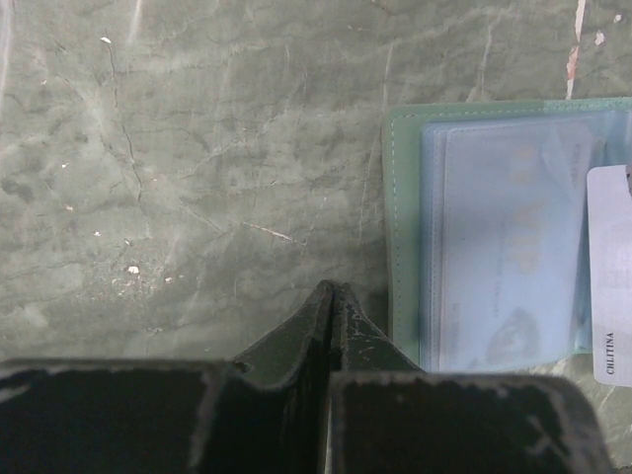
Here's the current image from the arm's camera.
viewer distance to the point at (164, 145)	13.3 cm.
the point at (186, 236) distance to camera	14.2 cm.
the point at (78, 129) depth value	13.0 cm.
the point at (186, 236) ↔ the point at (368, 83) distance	7.6 cm.
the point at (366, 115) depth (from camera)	13.7 cm.
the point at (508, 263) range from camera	14.4 cm.
